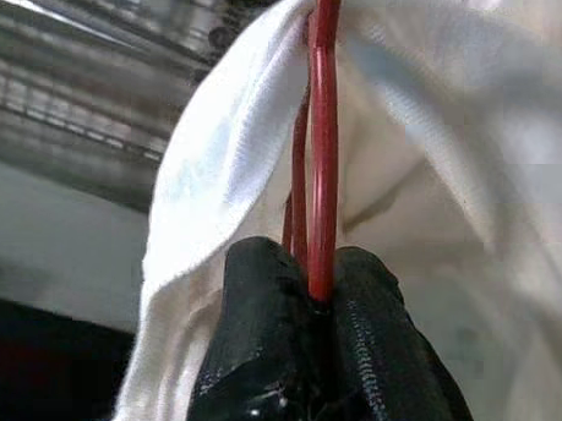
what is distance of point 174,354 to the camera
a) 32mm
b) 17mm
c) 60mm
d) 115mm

d)

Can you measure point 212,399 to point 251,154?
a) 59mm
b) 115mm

a)

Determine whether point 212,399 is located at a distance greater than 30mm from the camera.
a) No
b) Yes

b)

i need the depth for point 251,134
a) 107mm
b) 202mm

a)

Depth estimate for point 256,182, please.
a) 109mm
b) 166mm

a)

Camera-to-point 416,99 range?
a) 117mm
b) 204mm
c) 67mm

a)

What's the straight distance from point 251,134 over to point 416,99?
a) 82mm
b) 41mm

b)

